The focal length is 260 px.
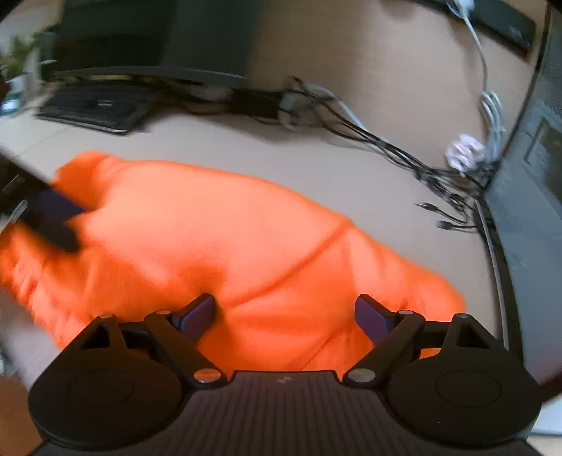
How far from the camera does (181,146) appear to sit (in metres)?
0.345

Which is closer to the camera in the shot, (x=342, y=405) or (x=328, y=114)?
(x=342, y=405)

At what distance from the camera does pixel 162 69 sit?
0.980 feet

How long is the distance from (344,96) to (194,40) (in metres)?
0.272

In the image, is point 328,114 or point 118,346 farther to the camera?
point 328,114

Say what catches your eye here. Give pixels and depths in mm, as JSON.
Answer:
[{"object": "black keyboard", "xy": [91, 108], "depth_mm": 350}]

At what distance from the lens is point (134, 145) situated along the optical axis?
335mm

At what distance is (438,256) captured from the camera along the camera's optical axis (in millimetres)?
257

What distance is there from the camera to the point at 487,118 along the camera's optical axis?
288 millimetres

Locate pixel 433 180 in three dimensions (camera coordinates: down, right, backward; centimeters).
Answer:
(-9.9, 23.4, -35.4)

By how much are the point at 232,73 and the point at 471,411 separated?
35.0cm

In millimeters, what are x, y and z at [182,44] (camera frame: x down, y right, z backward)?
(-279, -143, -264)

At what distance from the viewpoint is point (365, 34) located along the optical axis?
1.041 feet

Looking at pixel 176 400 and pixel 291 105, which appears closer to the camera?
pixel 176 400

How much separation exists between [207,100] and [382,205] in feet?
1.286

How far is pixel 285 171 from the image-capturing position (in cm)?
32.6

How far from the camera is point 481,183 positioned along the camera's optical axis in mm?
339

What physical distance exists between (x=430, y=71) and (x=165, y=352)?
48.1 cm
